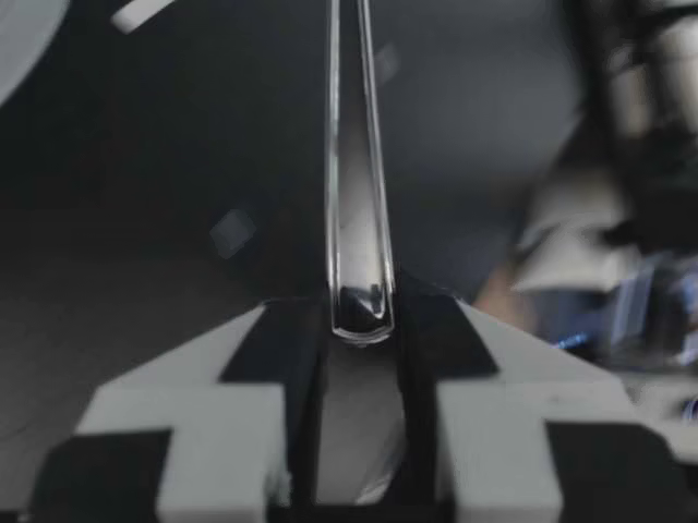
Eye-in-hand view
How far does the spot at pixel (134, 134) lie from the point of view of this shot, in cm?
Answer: 28.8 centimetres.
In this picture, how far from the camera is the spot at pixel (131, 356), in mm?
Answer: 295 millimetres.
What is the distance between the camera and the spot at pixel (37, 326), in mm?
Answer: 261 millimetres.
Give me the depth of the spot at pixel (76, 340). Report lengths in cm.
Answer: 27.4 centimetres.
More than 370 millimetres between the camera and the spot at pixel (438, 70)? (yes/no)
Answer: Yes.
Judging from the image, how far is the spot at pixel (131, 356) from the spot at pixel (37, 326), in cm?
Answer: 4.4 centimetres.
